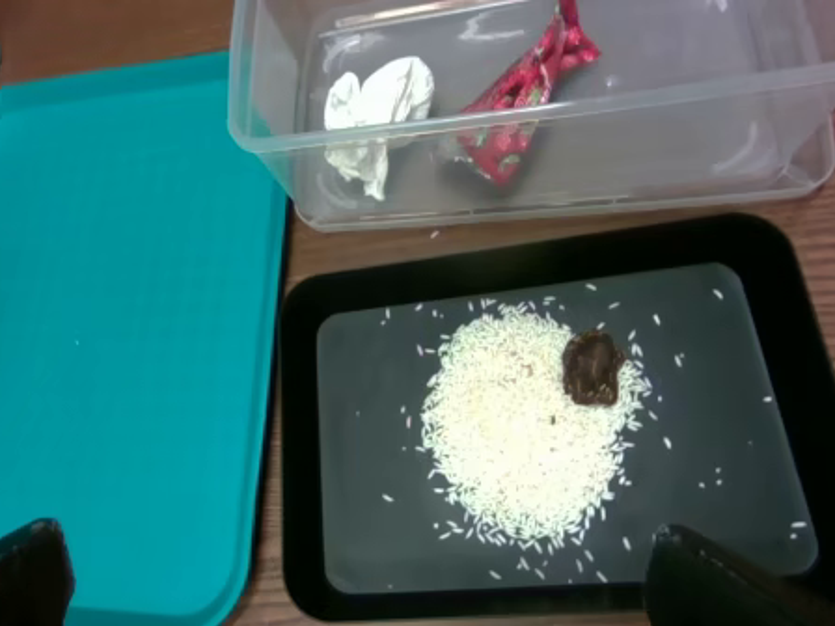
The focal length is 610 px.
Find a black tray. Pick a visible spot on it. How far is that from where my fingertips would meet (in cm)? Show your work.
Where the fingertips would meet: at (353, 555), depth ≈ 9.5 cm
Black tray: at (752, 408), depth ≈ 31.2 cm
Ahead = object depth − fingertip depth = 31.2 − 9.5 = 21.7 cm
Right of the fingertips ≈ 20.7 cm
Down from the fingertips ≈ 0.5 cm
Straight-line distance = √(ahead² + right² + down²) = √(21.7² + 20.7² + 0.5²) = 30.0 cm
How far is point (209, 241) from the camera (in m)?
0.429
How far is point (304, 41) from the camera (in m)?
0.439
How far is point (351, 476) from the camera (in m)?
0.350
